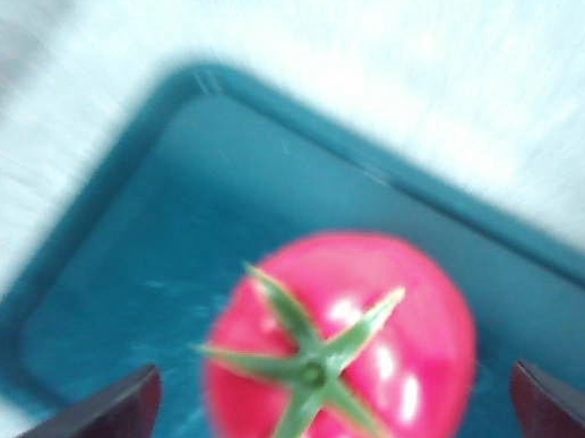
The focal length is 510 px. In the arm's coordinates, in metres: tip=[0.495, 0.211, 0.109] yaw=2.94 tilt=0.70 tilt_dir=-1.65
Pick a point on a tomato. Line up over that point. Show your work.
Tomato: pixel (338, 370)
Spot straight below the gripper: (340, 379)
Offset right in the image ≈ 0.000 m
Offset up in the image ≈ 0.002 m
Image right, in the arm's axes = (cos(yaw), sin(yaw)) = (cos(2.94), sin(2.94)) = (-0.980, 0.200)
Image up, in the arm's axes = (-sin(yaw), cos(yaw)) = (-0.200, -0.980)
Move = offset right × image right + offset up × image up = 0.000 × (-0.980, 0.200) + 0.002 × (-0.200, -0.980) = (0.000, -0.002) m
New position = tip + move = (0.495, 0.211) + (0.000, -0.002) = (0.495, 0.209) m
Length of the move = √(0.000² + (-0.002)²) = 0.002 m
Already lined up (within 0.02 m)? 0.002 < 0.02, so yes
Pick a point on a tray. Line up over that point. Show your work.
Tray: pixel (136, 247)
Spot straight below the gripper: (340, 379)
Offset right in the image ≈ -0.085 m
Offset up in the image ≈ 0.055 m
Image right, in the arm's axes = (cos(yaw), sin(yaw)) = (cos(2.94), sin(2.94)) = (-0.980, 0.200)
Image up, in the arm's axes = (-sin(yaw), cos(yaw)) = (-0.200, -0.980)
Move = offset right × image right + offset up × image up = -0.085 × (-0.980, 0.200) + 0.055 × (-0.200, -0.980) = (0.072, -0.071) m
New position = tip + move = (0.495, 0.211) + (0.072, -0.071) = (0.567, 0.140) m
Length of the move = √(0.072² + (-0.071)²) = 0.101 m
Already lined up (within 0.02 m)? 0.101 ≥ 0.02, so no
